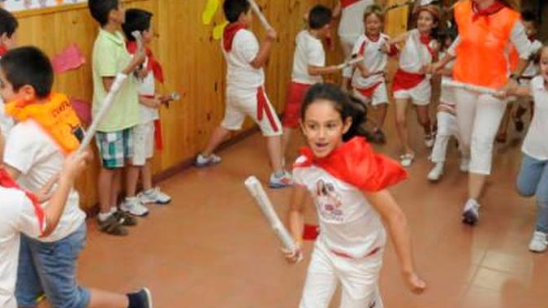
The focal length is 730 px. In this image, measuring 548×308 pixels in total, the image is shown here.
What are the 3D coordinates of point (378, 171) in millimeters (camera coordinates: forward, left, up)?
(2460, -348, -61)

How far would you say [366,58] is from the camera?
5.72m

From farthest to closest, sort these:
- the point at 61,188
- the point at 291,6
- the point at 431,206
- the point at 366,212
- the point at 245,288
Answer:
the point at 291,6
the point at 431,206
the point at 245,288
the point at 366,212
the point at 61,188

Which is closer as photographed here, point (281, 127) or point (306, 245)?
point (306, 245)

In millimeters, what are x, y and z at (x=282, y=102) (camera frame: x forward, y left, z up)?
(6793, -72, 468)

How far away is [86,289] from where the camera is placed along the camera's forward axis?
2.88 metres

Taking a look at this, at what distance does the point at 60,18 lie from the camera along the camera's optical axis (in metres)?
3.99

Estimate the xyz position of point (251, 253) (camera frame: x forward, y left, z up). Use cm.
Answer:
(406, 13, -55)

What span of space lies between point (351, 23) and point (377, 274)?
14.7ft

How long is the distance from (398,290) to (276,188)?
1620 millimetres

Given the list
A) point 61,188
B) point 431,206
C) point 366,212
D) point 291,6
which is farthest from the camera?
point 291,6

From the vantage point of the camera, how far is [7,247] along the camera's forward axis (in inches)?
80.8

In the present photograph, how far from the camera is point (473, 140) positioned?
4.52 meters

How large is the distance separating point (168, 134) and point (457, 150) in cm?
244

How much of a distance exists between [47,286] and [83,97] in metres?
1.81

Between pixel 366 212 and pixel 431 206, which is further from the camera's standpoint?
pixel 431 206

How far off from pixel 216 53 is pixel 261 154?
897 mm

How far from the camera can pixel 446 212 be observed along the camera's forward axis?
4.72 metres

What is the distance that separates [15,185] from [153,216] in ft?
8.19

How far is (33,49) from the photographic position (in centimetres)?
256

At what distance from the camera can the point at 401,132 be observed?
224 inches

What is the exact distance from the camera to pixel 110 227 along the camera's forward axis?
4261 millimetres

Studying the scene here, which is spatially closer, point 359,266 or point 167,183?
point 359,266
